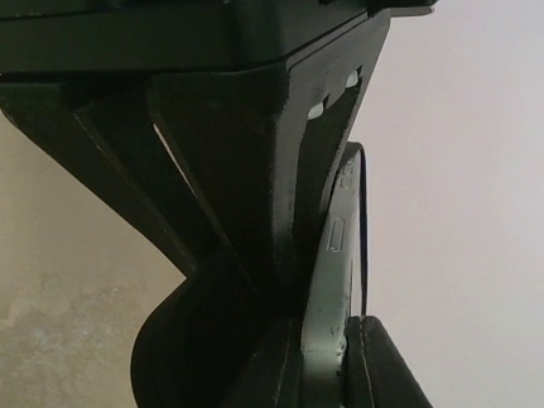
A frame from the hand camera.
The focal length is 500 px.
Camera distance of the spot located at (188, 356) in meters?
0.086
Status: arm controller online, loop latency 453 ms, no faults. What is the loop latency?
The loop latency is 453 ms.
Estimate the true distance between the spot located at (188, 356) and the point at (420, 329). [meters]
0.516
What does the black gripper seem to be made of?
Black plastic, it seems.
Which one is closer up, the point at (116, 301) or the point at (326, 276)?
point at (326, 276)
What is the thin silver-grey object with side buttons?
It looks like a phone seen from its edge.
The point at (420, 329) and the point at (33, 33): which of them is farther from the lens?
point at (420, 329)
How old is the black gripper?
Can't tell from the photo.
